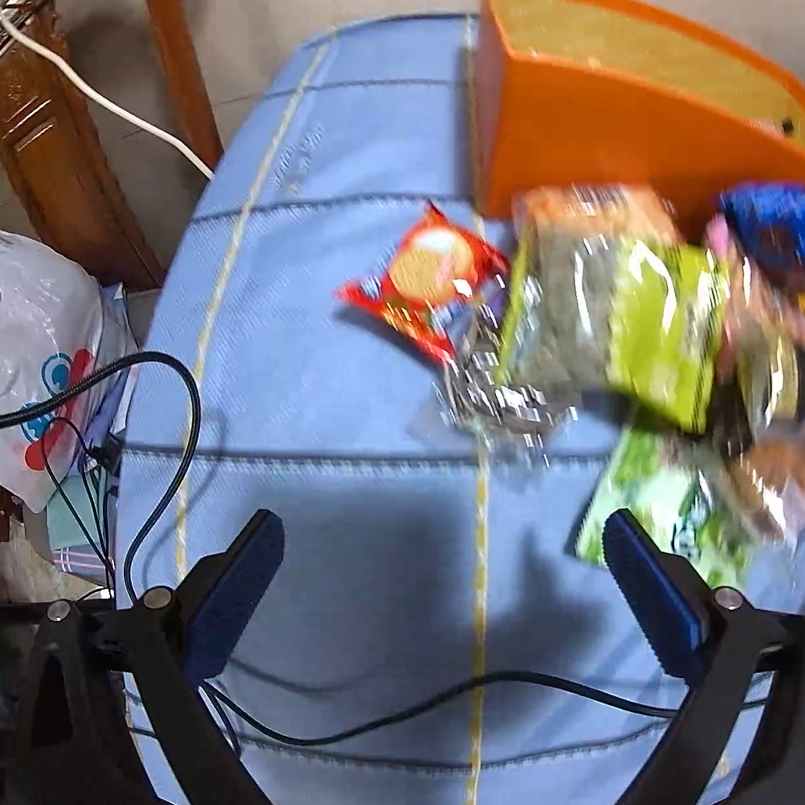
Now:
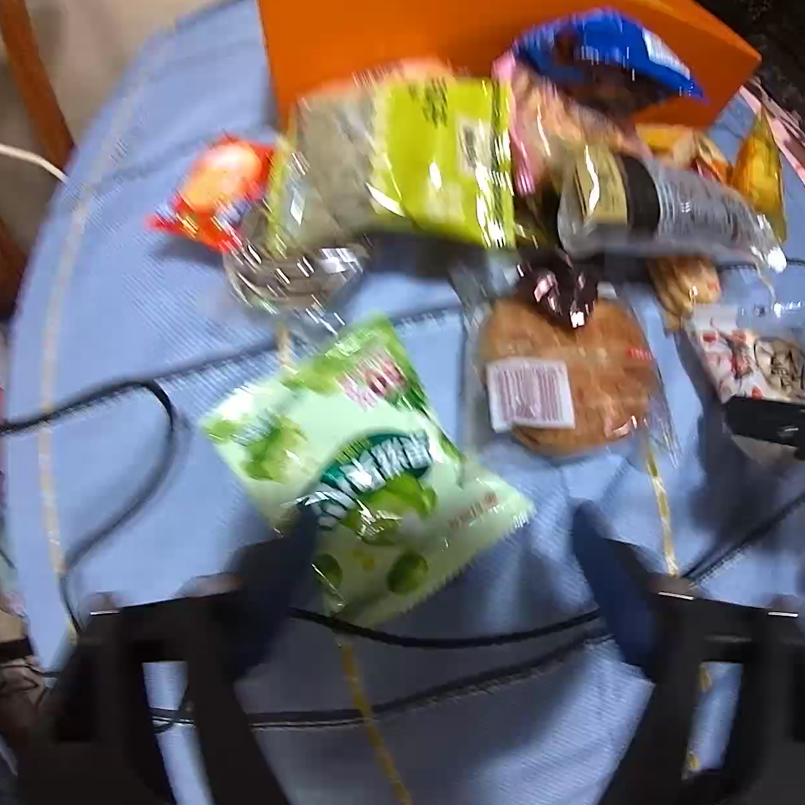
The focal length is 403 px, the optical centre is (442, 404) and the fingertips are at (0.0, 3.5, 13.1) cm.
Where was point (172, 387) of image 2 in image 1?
[358, 471]
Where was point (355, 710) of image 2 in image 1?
[468, 763]
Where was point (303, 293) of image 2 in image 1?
[522, 430]
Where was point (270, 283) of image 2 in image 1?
[490, 412]
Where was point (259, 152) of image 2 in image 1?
[476, 251]
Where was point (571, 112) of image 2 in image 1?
[764, 294]
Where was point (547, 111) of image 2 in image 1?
[750, 293]
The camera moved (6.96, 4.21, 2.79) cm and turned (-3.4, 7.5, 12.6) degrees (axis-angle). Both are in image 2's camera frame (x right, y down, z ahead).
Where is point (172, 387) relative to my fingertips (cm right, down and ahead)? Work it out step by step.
In image 1: (358, 471)
Lens distortion: too large to triangulate
Depth by eye ~ 15.8 cm
Right of the camera ~ -12.7 cm
Down from the camera ~ -0.8 cm
From the fingertips = (right, down, depth) - fingertips = (-12.7, -0.8, 15.8) - (0.0, 3.5, 13.1) = (-12.7, -4.3, 2.7) cm
Would closing now pinch that exact spot? no
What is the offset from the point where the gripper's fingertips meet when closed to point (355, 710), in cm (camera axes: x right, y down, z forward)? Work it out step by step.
In image 1: (468, 763)
Lens distortion: too large to triangulate
Depth by eye ~ 13.3 cm
Right of the camera ~ -3.7 cm
Down from the camera ~ 13.1 cm
From the fingertips = (right, down, depth) - fingertips = (-3.7, 13.1, 13.3) - (0.0, 3.5, 13.1) = (-3.7, 9.6, 0.2) cm
Would closing now pinch that exact spot? no
